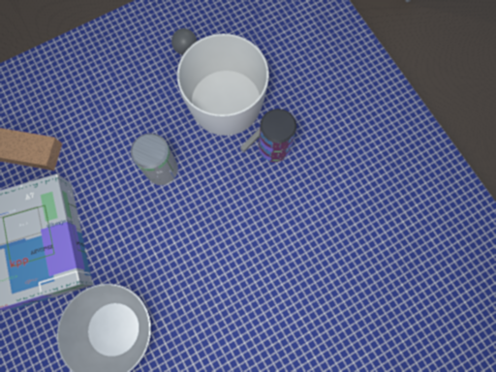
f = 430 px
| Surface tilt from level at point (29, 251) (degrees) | 0° |
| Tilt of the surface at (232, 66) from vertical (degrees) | 8° |
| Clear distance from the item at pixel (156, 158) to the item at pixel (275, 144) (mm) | 168mm |
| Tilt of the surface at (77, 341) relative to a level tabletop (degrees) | 59° |
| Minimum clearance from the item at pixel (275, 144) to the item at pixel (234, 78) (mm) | 26mm |
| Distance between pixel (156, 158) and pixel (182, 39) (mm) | 291mm |
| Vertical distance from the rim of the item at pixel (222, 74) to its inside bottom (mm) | 117mm |
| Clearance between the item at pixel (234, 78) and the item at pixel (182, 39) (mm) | 49mm |
